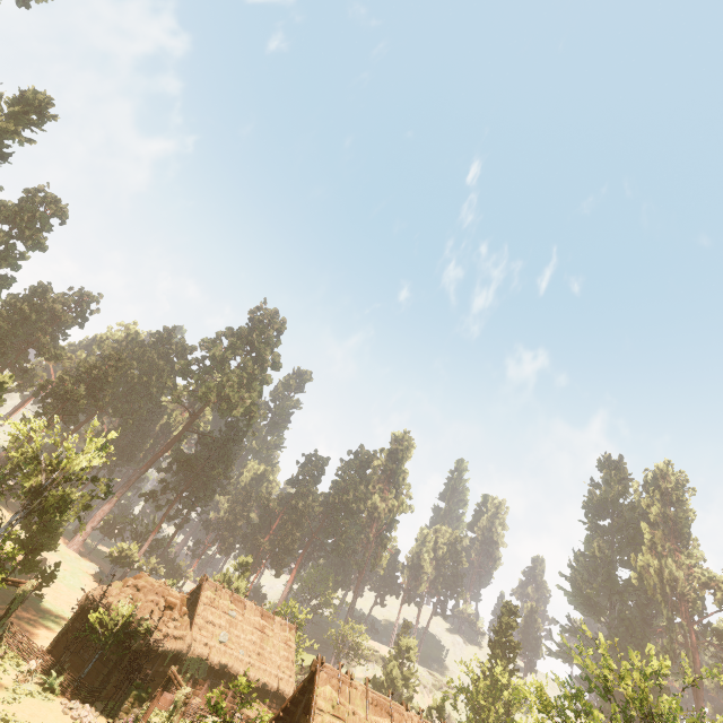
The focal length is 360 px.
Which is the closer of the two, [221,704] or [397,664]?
[221,704]

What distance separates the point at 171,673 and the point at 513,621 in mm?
48670

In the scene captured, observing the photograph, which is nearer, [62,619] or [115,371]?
[62,619]

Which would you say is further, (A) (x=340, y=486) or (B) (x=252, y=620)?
(A) (x=340, y=486)

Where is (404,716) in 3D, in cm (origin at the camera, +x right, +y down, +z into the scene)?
(259, 2115, 2152)

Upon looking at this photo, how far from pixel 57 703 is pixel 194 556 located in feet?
183

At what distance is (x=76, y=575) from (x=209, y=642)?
1093 inches

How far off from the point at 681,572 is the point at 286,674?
254 feet

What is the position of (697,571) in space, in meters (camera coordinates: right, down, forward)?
(62.99, 39.27, 67.75)

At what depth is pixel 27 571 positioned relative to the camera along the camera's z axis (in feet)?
101

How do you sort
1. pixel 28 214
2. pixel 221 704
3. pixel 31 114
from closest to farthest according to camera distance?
pixel 221 704
pixel 31 114
pixel 28 214

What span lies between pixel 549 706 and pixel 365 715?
37.6ft

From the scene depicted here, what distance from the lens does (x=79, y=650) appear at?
25625 mm

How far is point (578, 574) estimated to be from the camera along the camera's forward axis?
79188mm

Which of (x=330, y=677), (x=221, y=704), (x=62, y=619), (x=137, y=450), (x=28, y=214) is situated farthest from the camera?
(x=137, y=450)

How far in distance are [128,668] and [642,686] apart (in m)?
31.9

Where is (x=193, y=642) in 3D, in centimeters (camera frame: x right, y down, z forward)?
(-1421, 2378, 3062)

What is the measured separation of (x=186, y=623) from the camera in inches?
1177

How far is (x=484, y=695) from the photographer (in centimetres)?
4197

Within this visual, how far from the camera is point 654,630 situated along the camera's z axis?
68438 millimetres

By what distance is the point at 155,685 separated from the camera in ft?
90.1

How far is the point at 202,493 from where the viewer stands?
6669 cm

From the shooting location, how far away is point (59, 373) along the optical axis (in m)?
71.4
